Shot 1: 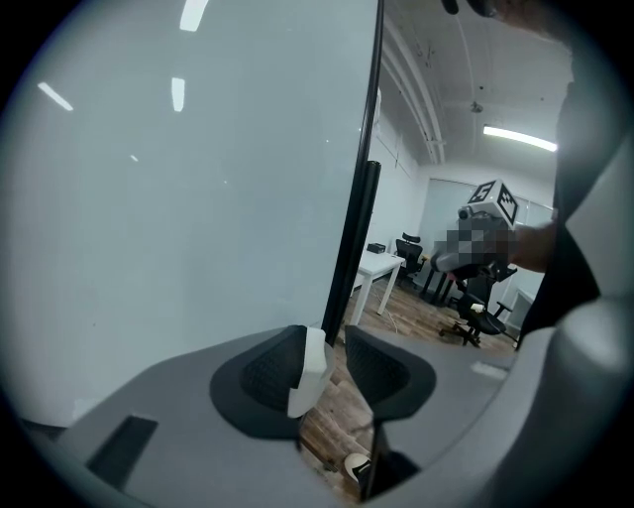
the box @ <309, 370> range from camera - 0.11 metres
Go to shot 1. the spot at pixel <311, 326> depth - 0.20 metres
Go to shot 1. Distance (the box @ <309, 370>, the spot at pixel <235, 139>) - 0.18 metres
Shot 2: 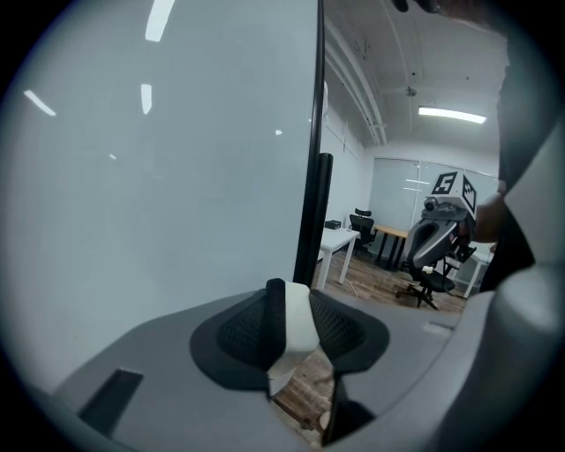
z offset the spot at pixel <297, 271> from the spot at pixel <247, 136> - 0.10 metres
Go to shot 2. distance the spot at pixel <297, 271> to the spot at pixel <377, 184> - 3.60 metres
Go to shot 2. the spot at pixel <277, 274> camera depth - 0.16 metres
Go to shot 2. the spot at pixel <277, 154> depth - 0.11 metres
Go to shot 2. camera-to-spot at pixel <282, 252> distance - 0.15 metres
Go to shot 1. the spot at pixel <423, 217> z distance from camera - 2.83 metres
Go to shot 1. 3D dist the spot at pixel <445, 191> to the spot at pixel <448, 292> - 2.06 metres
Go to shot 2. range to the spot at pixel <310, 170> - 0.15 metres
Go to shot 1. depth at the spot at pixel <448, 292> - 2.28 metres
